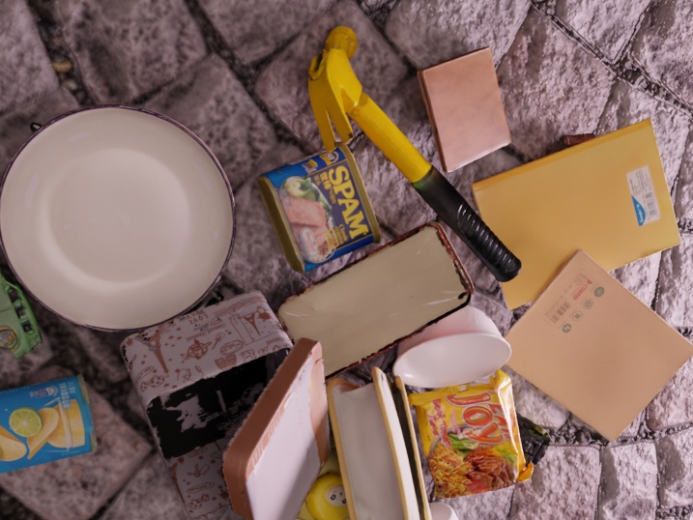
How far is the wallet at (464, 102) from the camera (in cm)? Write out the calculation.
Opposite edges: (452, 59), (478, 159)
True size: about 10.1 cm
Size in the image = sqrt((478 - 452)^2 + (159 - 59)^2) = 103 px
Focal length: about 890 px
Distance from the camera = focal length * true size / size in the image = 890 * 10.1 / 103 = 87.3 cm
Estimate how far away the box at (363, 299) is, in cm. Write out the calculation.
Opposite edges: (293, 340), (455, 252)
True size: about 16.7 cm
Size in the image = sqrt((455 - 293)^2 + (340 - 252)^2) = 184 px
Distance from the camera = focal length * true size / size in the image = 890 * 16.7 / 184 = 80.8 cm
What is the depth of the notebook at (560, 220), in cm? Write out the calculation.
Opposite edges: (484, 221), (660, 156)
True size: about 19.9 cm
Size in the image = sqrt((660 - 484)^2 + (221 - 156)^2) = 188 px
Distance from the camera = focal length * true size / size in the image = 890 * 19.9 / 188 = 94.2 cm
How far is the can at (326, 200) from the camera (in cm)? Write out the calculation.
Opposite edges: (301, 160), (339, 257)
True size: about 9.7 cm
Size in the image = sqrt((339 - 301)^2 + (257 - 160)^2) = 104 px
Distance from the camera = focal length * true size / size in the image = 890 * 9.7 / 104 = 83.0 cm
